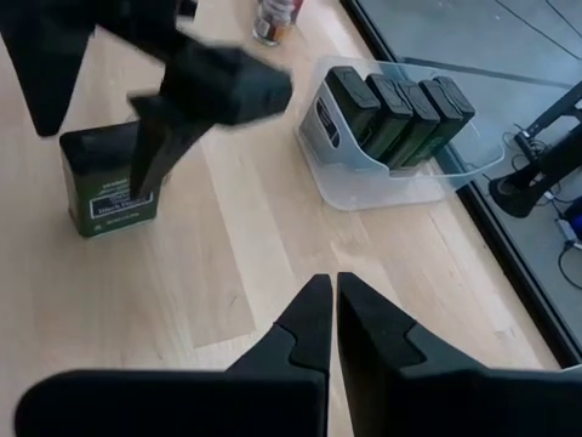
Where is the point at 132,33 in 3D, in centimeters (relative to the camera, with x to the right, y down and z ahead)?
(-7.2, -8.4, 17.9)

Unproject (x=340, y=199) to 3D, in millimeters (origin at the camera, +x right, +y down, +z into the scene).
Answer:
(47, -18, 381)

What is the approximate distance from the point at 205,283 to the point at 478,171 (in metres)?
0.30

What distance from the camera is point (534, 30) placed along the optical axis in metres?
3.73

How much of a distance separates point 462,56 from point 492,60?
369 millimetres

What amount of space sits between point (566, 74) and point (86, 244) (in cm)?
427.2

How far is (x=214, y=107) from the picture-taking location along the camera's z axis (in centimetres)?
15.3

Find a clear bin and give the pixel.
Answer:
(391, 170)

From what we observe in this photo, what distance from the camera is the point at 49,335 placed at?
0.24m

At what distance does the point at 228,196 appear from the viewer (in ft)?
1.16

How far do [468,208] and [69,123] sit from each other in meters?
0.43

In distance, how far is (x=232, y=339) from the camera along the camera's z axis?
0.29 m

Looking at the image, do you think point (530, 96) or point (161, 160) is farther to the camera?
point (530, 96)

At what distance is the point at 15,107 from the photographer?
32.3 centimetres

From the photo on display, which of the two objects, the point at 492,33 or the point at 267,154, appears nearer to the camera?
the point at 267,154

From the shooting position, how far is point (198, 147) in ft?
1.22

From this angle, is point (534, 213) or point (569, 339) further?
point (534, 213)

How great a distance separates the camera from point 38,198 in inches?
11.39
